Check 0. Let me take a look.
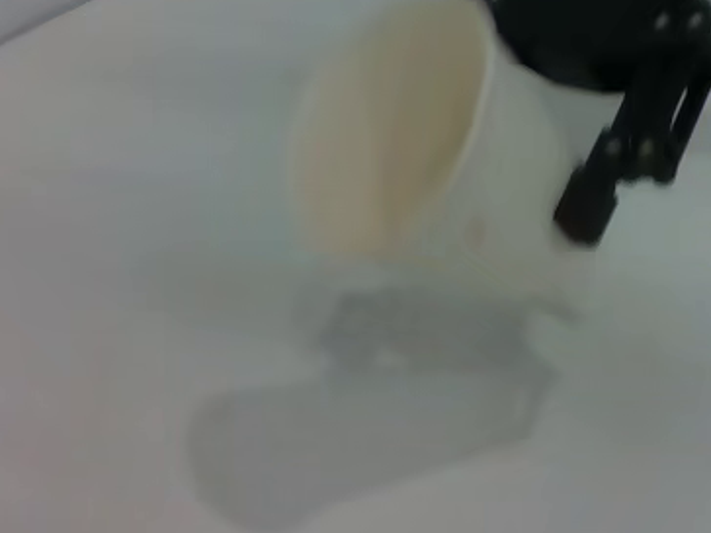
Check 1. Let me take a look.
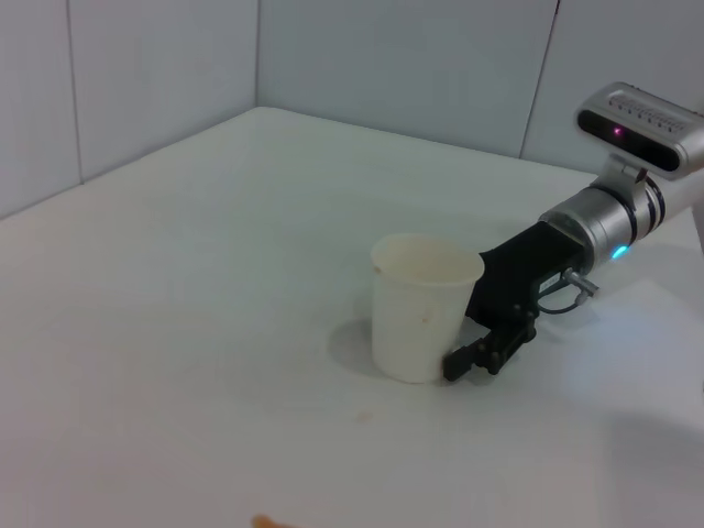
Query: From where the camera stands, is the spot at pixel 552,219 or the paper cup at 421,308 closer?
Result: paper cup at 421,308
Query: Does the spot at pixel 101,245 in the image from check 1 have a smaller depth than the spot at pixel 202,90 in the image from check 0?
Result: yes
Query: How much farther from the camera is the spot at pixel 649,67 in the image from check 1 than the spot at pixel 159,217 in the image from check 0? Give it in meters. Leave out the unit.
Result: 0.287
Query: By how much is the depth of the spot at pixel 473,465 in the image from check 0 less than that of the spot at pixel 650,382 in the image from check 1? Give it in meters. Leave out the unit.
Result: 0.074
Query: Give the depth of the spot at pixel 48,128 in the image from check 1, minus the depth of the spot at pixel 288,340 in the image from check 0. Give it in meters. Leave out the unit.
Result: 0.145
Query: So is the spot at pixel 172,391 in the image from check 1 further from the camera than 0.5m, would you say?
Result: no
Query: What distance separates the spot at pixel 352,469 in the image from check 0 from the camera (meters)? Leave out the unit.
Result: 0.398
